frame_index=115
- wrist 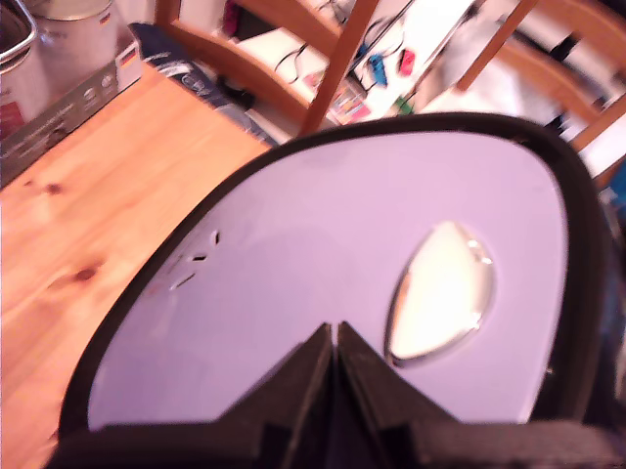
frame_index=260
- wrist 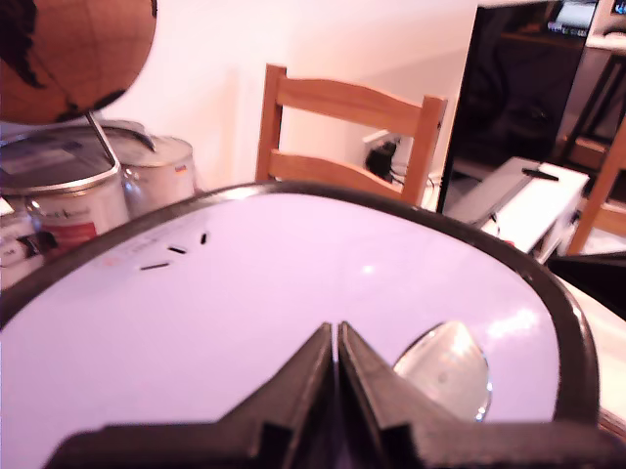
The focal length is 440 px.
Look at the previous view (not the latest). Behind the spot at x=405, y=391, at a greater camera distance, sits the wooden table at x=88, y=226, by 363 millimeters.
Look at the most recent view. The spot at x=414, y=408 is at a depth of 82 millimeters.
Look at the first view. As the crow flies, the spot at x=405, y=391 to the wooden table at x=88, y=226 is 442 millimeters.
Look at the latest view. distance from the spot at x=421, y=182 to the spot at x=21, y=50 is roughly 556 millimeters
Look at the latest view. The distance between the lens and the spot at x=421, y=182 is 729 millimeters.
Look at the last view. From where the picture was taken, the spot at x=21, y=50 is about 376 millimeters away.
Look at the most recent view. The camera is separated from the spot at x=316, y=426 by 96 millimeters.
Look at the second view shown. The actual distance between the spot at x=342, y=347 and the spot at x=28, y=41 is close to 409 millimeters.
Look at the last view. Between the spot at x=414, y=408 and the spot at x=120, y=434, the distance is 50 millimeters.
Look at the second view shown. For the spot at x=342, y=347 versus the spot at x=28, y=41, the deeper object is the spot at x=28, y=41.
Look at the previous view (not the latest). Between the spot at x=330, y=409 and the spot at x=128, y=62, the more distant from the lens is the spot at x=128, y=62.
